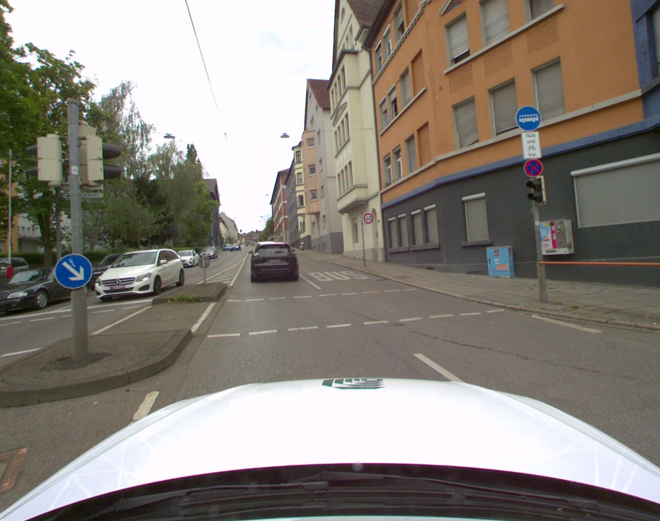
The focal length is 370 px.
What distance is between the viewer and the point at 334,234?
37.0 m

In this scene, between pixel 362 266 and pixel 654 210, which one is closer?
pixel 654 210

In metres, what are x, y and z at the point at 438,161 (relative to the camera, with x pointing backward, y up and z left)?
(-14.85, 4.02, -4.47)

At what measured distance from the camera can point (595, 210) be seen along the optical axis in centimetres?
1039

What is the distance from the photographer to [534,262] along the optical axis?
11837 mm

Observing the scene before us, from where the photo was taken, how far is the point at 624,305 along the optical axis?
24.8 feet

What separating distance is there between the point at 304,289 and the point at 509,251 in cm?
707

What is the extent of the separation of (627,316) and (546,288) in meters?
3.19

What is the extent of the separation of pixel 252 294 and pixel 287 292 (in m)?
1.08

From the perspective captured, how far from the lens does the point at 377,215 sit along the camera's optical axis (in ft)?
75.3

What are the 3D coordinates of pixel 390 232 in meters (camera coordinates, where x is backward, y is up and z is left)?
(-21.58, 1.60, -3.61)

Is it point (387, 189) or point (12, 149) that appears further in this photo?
point (387, 189)

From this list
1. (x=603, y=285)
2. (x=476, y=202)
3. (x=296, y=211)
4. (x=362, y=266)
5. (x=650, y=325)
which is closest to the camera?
(x=650, y=325)

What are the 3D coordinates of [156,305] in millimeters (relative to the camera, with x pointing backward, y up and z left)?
(-10119, -1144, 4516)

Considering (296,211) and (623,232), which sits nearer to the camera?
(623,232)

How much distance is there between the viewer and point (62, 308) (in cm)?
1200

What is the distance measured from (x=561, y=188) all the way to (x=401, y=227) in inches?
379

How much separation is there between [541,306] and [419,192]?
10.00 metres

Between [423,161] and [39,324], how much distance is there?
14.7 metres

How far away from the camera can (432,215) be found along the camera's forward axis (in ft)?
54.0

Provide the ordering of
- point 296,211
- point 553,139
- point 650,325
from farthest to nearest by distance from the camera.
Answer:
point 296,211, point 553,139, point 650,325

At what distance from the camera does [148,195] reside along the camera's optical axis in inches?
1682

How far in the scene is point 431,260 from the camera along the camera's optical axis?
53.9 feet
